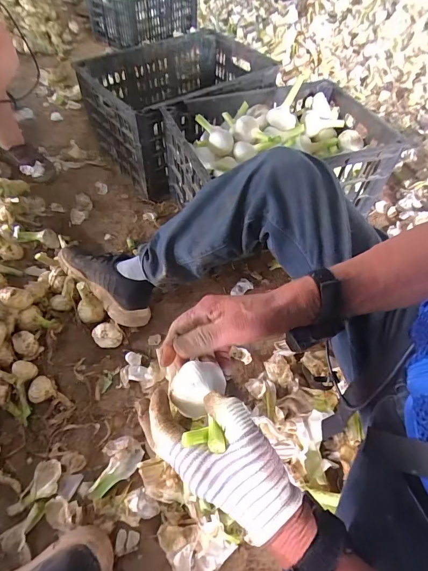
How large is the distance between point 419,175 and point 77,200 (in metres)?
1.061

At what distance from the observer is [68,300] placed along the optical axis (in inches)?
27.98

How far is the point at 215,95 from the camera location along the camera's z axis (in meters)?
0.791

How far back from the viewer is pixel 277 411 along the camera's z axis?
1.937ft

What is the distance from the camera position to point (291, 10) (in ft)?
5.453

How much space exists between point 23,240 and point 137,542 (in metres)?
0.697

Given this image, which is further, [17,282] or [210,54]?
[210,54]

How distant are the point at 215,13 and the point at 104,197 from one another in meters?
1.435

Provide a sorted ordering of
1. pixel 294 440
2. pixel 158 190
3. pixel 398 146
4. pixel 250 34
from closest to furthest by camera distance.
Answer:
pixel 294 440
pixel 398 146
pixel 158 190
pixel 250 34

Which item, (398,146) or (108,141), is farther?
(108,141)

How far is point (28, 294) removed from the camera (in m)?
0.659

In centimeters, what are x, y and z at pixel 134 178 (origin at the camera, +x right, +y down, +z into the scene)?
(-23.0, -30.7, 94.7)

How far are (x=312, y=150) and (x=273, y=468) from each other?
0.751 m

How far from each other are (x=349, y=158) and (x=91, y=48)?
53.52 inches

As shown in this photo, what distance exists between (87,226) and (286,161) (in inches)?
23.62

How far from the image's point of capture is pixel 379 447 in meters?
0.344

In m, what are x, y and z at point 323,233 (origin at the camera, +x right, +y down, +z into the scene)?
(0.162, -0.076, 0.484)

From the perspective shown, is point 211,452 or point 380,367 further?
point 380,367

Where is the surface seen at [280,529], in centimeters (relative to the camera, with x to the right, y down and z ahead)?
(5.2, 19.1, 25.7)

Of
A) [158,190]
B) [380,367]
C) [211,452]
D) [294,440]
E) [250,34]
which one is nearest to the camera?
[211,452]

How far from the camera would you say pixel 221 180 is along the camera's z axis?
0.570 metres

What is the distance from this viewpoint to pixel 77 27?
148.7 cm

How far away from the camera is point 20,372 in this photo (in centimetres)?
60.2
